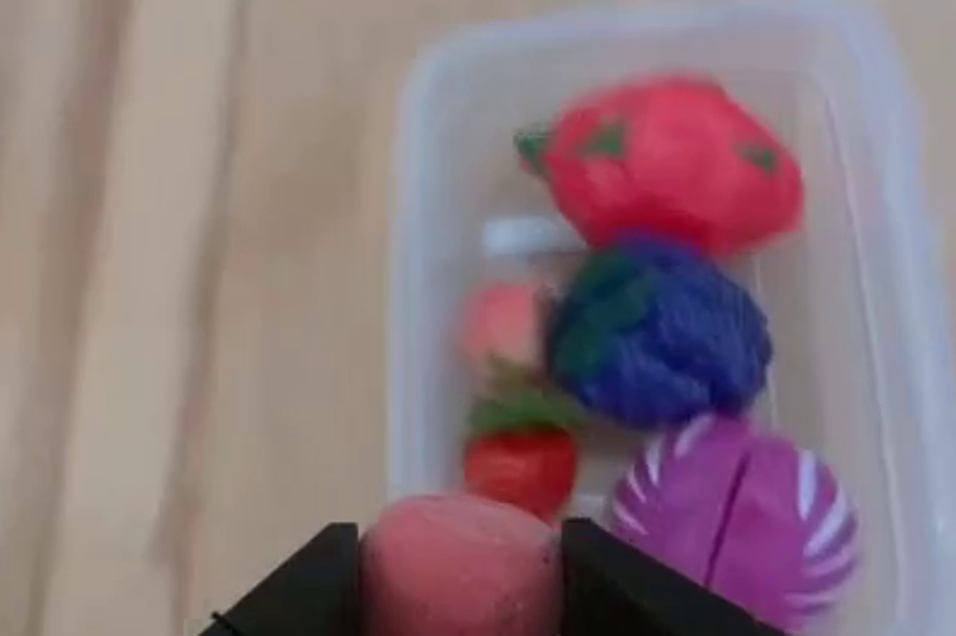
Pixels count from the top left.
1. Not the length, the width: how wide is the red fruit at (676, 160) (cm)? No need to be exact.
Approximately 4 cm
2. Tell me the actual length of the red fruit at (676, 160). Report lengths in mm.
Approximately 66 mm
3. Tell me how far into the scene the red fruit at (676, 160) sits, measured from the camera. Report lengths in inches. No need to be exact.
Approximately 8 in
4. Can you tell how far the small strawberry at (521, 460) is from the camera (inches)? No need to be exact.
Approximately 8 in
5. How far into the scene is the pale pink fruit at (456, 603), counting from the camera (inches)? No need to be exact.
Approximately 4 in
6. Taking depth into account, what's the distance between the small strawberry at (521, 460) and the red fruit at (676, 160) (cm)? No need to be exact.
Approximately 8 cm
